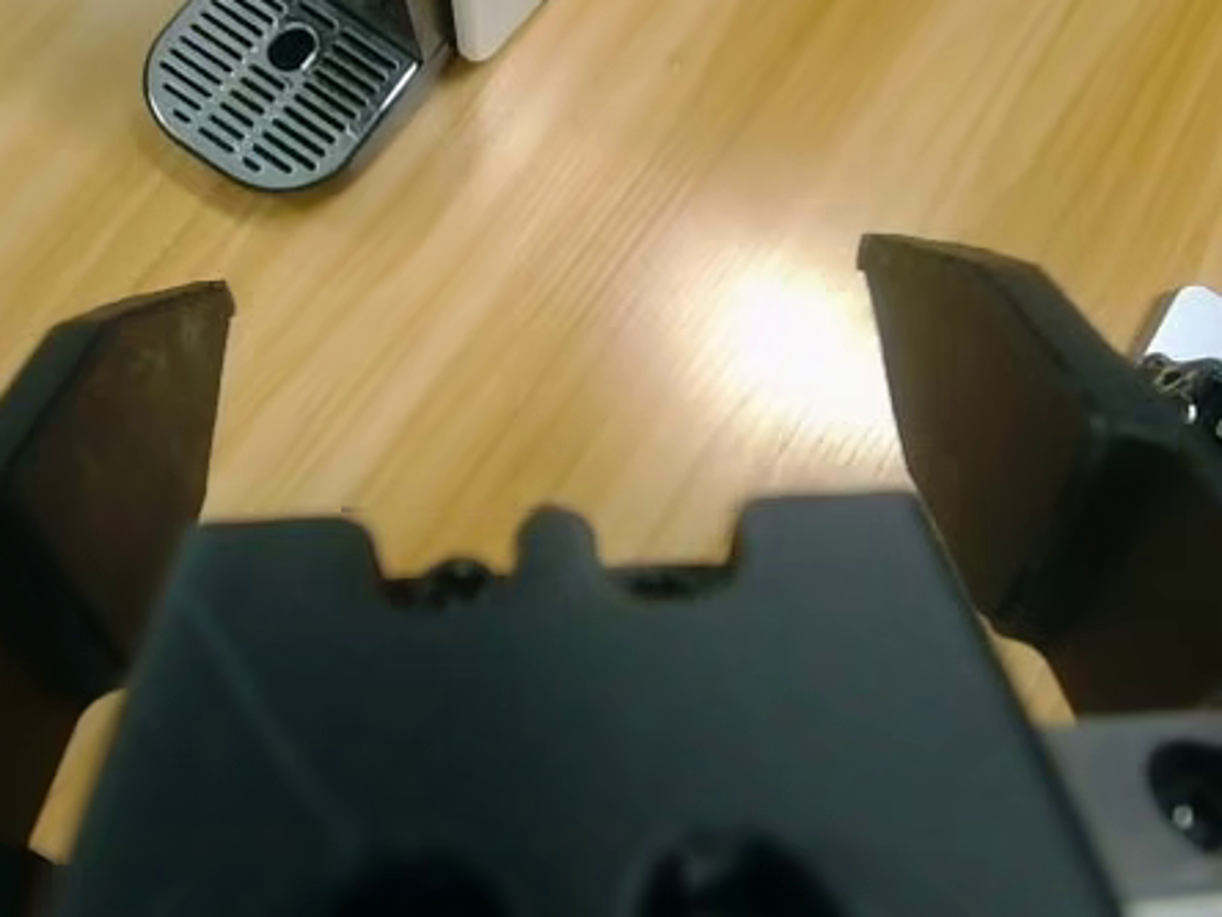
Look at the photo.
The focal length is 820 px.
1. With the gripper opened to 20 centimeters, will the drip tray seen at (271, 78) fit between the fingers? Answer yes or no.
Yes.
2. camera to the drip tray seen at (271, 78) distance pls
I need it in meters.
Approximately 0.298 meters.
